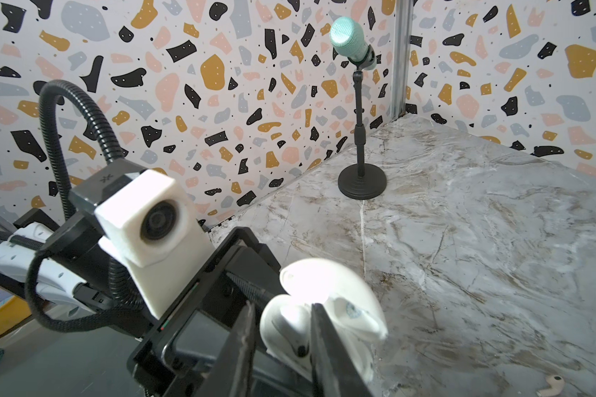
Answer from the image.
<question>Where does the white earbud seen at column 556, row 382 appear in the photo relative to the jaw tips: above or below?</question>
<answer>The white earbud seen at column 556, row 382 appears below the jaw tips in the photo.</answer>
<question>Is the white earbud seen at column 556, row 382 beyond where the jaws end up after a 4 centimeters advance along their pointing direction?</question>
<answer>yes</answer>
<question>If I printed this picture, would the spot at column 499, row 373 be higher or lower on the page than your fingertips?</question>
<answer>The spot at column 499, row 373 is lower in the picture.</answer>
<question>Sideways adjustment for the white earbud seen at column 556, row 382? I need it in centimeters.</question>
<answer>Roughly 32.4 centimeters to the right for the white earbud seen at column 556, row 382.</answer>
